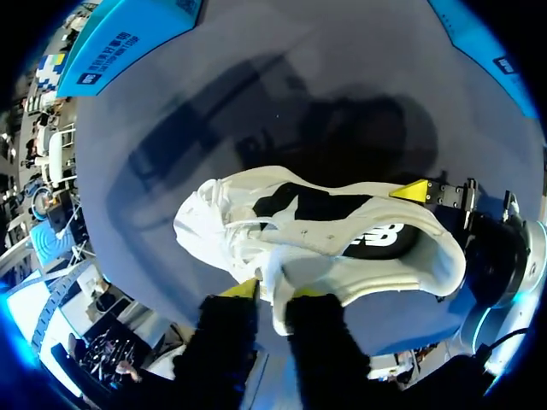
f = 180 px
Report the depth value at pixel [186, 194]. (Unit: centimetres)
Approximately 23.4 centimetres.
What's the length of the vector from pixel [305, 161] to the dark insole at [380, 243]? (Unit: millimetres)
Estimated: 118 millimetres.
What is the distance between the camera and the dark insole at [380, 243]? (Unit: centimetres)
I'd estimate 15.7 centimetres.
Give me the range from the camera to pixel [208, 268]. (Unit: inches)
Looks like 10.6 inches.
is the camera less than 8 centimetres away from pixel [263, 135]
No.
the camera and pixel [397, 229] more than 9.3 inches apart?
No.
